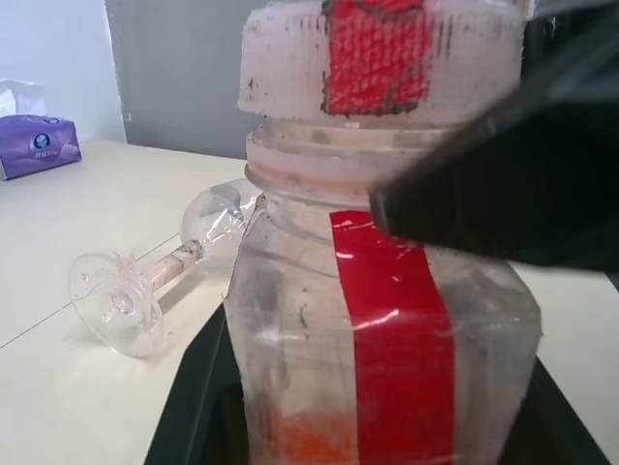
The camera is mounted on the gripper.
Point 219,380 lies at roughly 6.0 centimetres from the camera.
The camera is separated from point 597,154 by 4.8 centimetres.
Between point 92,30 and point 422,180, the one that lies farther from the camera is point 92,30.
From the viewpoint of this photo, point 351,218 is 6.3 centimetres away.
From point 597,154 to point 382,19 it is 3.7 centimetres.
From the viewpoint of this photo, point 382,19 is 6.1 centimetres away.
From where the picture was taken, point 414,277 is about 6.2 centimetres away.
